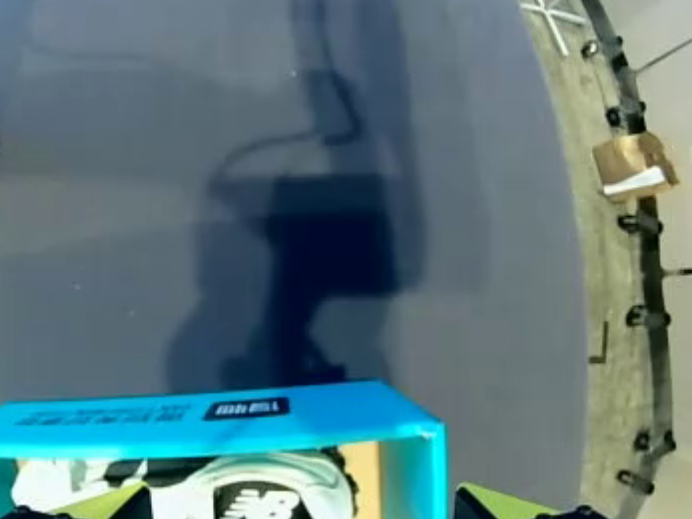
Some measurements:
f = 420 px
what is distance of the spot at [375, 150] to the camera

14.9 in

How much greater is the camera distance to the spot at [611, 48] than to the spot at [365, 494]?

45.3 in

From the camera, how far is the spot at [196, 202]?

13.6 in

Range to the spot at [483, 62]?

16.3 in

Say how far the spot at [611, 48] is from the spot at [483, 62].

67.4 in

The spot at [461, 256] — depth?

14.9 in

Quick check: how far is the spot at [98, 218] from the spot at [461, 256]?

13.0 in

depth of the spot at [98, 218]

13.0 in

